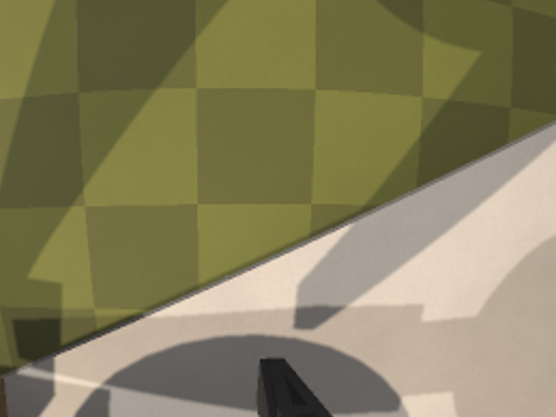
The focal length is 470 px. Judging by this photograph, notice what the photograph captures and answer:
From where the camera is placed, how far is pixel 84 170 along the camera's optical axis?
103 millimetres

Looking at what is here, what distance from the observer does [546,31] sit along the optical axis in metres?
0.11

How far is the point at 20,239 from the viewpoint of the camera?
104 mm

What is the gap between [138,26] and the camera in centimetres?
9.7

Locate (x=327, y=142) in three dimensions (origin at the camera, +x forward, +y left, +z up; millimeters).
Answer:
(110, -12, 15)

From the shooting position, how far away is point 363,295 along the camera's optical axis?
0.388ft

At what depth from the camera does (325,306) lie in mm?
117

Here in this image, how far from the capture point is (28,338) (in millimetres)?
111

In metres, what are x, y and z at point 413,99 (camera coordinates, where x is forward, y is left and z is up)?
(0.111, -0.033, 0.026)

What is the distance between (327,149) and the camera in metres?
0.11

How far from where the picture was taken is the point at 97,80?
99 millimetres
